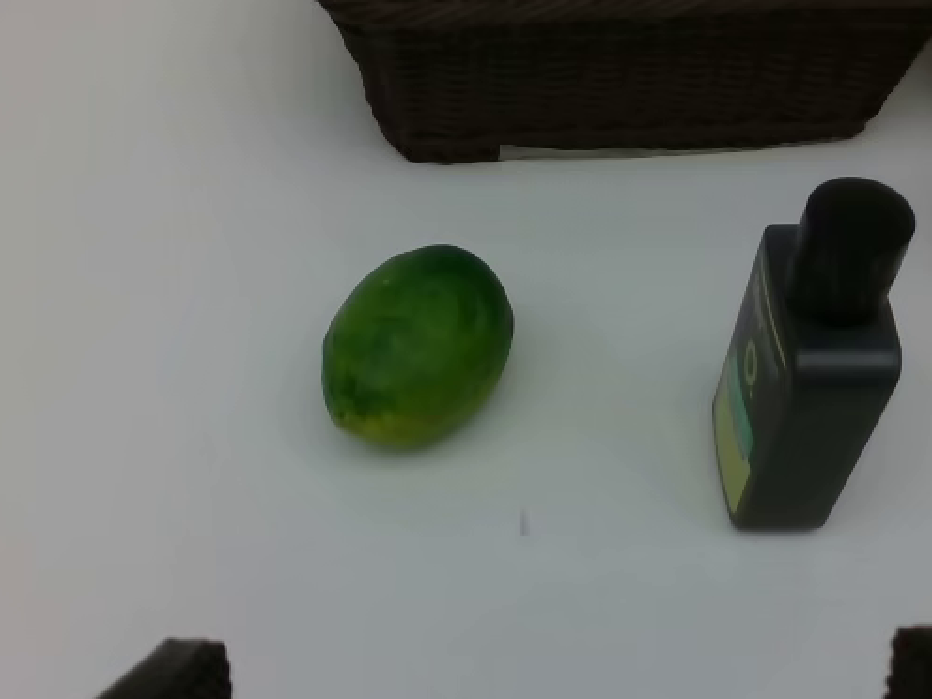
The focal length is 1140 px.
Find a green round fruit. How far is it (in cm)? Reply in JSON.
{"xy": [419, 344], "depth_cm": 39.2}
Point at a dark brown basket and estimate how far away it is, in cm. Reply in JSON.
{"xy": [630, 68], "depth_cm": 48.4}
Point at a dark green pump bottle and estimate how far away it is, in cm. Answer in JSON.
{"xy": [816, 363], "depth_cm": 34.3}
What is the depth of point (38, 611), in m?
0.39
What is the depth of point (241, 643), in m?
0.39
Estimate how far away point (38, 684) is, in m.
0.38
